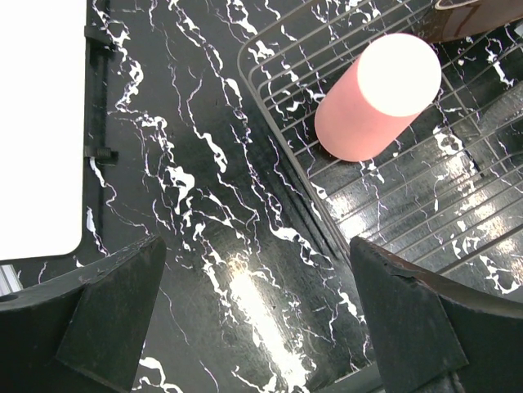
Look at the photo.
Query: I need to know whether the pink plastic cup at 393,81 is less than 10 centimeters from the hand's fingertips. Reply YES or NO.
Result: NO
